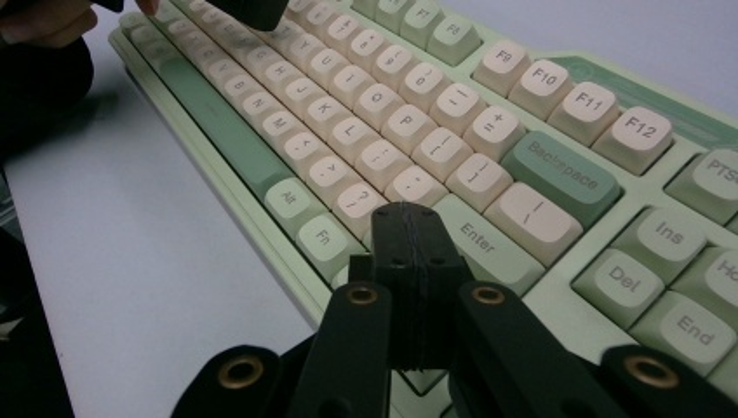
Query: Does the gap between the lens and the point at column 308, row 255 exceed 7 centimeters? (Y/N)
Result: Y
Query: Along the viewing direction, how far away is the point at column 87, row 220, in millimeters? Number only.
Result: 198
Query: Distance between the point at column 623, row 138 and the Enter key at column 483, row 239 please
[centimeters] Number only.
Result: 6
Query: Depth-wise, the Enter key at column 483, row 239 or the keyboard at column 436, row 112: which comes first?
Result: Enter key
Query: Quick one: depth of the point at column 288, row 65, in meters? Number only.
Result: 0.19
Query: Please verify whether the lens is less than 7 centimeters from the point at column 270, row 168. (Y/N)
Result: N
